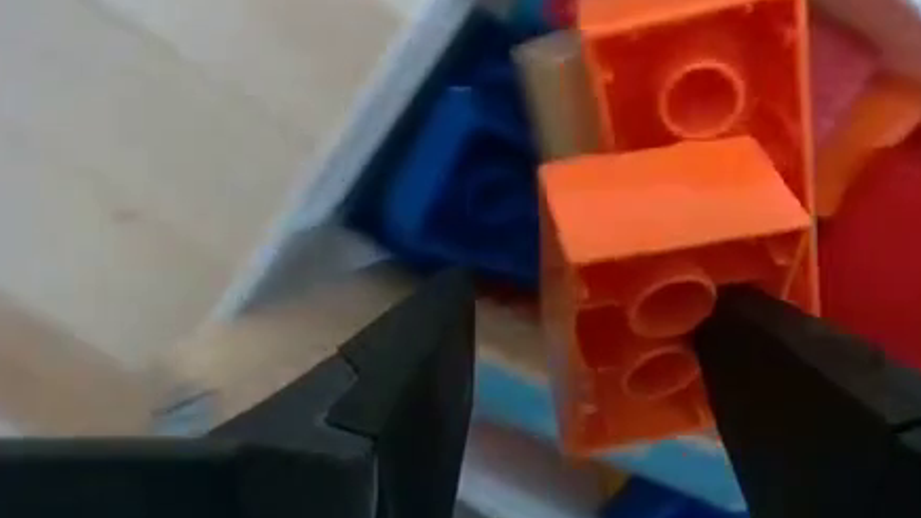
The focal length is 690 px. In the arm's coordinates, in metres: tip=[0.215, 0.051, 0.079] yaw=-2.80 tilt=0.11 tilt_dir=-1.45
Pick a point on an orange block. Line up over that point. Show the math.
Orange block: at (660, 290)
Spot straight below the gripper: (591, 294)
Error right in the picture ≈ 0.007 m
Error up in the picture ≈ 0.008 m
Picture right, in the arm's axes = (cos(yaw), sin(yaw)) = (cos(-2.80), sin(-2.80)) = (-0.942, -0.335)
Picture up, in the arm's axes = (-sin(yaw), cos(yaw)) = (0.335, -0.942)
Move = error right · picture right + error up · picture up = 0.007 · (-0.942, -0.335) + 0.008 · (0.335, -0.942) = (-0.004, -0.010) m
Goal = tip + move = (0.215, 0.051) + (-0.004, -0.010) = (0.211, 0.041) m
Length of the move = √((-0.004)² + (-0.010)²) = 0.011 m
Lined up before moving (within 0.02 m)? 0.011 < 0.02, so yes
